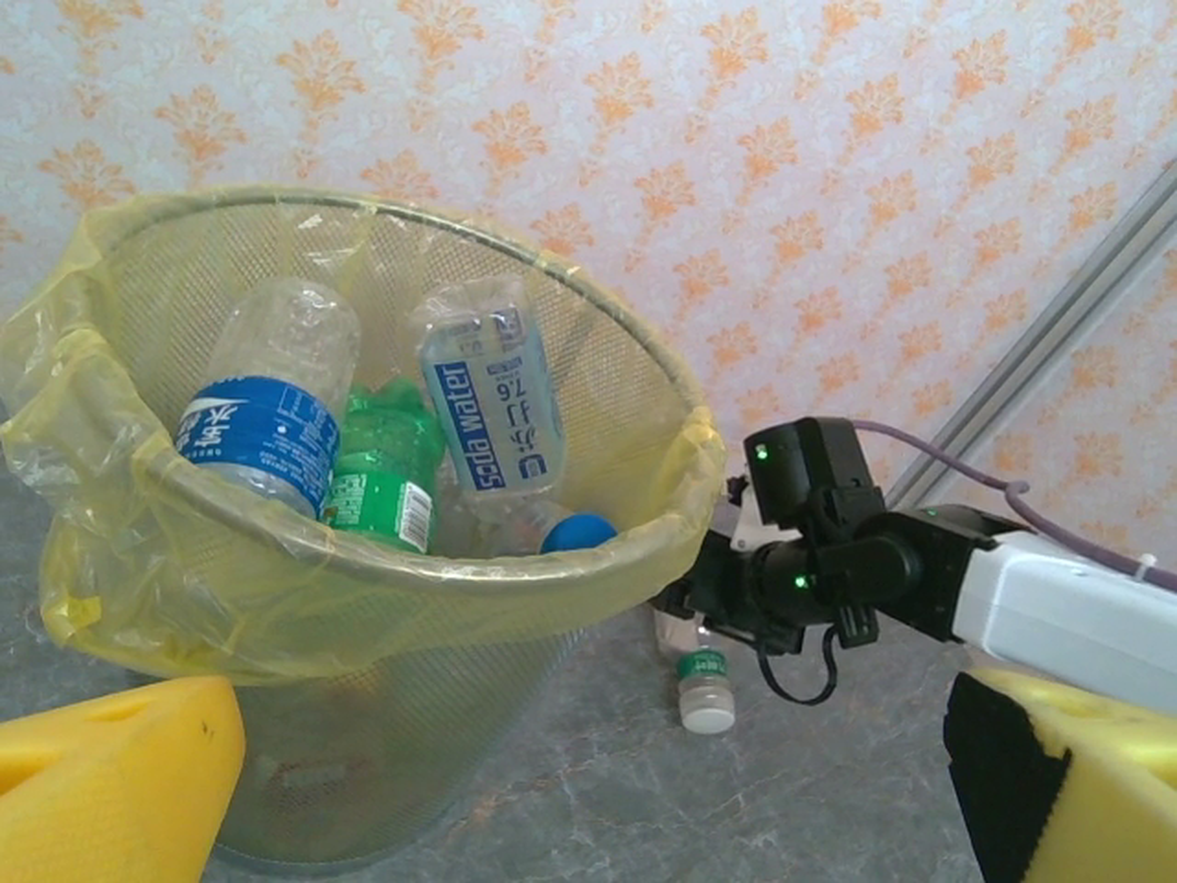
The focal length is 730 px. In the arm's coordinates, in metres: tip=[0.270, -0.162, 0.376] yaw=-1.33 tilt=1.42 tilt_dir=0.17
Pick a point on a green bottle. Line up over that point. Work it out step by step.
Green bottle: at (388, 470)
Where the gripper would land: below the picture
Offset right in the picture ≈ -0.037 m
Offset up in the picture ≈ 0.208 m
Picture right, in the arm's axes = (cos(yaw), sin(yaw)) = (cos(-1.33), sin(-1.33)) = (0.238, -0.971)
Picture up, in the arm's axes = (-sin(yaw), cos(yaw)) = (0.971, 0.238)
Move = offset right · picture right + offset up · picture up = -0.037 · (0.238, -0.971) + 0.208 · (0.971, 0.238) = (0.193, 0.085) m
Target = tip + move = (0.270, -0.162) + (0.193, 0.085) = (0.463, -0.077) m
Length of the move = √(0.193² + 0.085²) = 0.211 m
Lined up already (within 0.02 m)? 0.211 ≥ 0.02, so no
